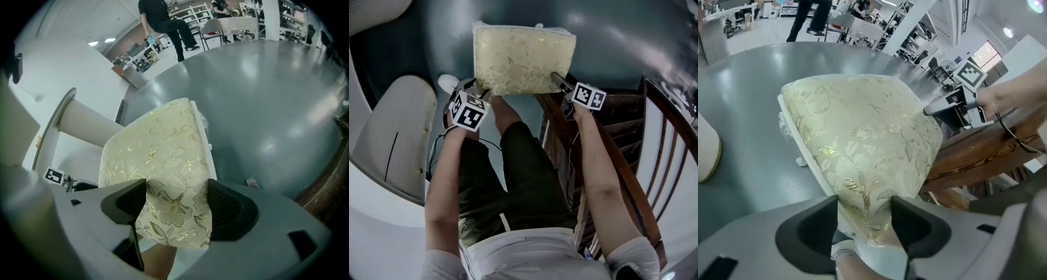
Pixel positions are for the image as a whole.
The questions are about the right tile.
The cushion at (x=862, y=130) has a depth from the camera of 0.124m.
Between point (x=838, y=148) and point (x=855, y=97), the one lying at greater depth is point (x=855, y=97).
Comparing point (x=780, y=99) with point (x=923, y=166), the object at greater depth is point (x=923, y=166).
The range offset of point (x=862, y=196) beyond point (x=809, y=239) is 0.051m.
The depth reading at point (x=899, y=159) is 0.134m.
